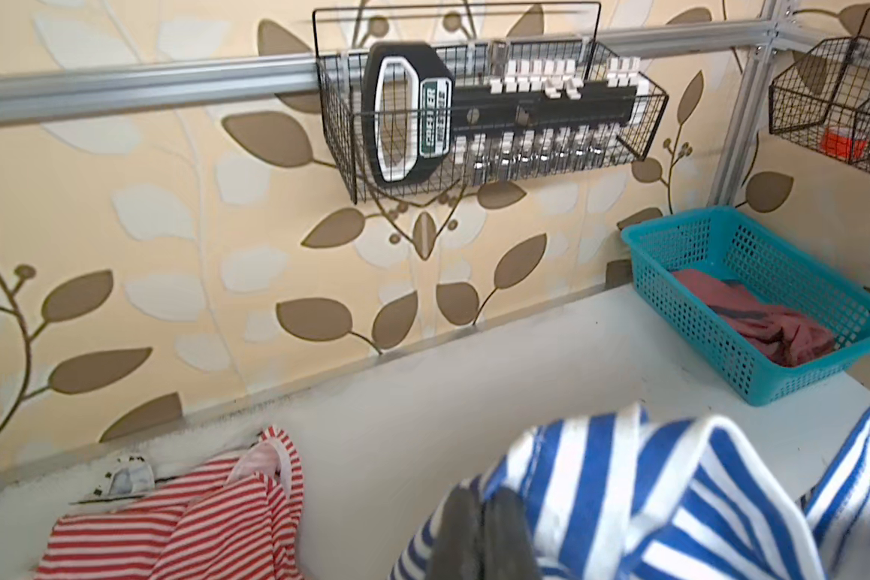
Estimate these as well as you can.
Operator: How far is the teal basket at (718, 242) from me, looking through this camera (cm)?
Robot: 96.0 cm
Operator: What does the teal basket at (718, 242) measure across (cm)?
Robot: 34.5 cm
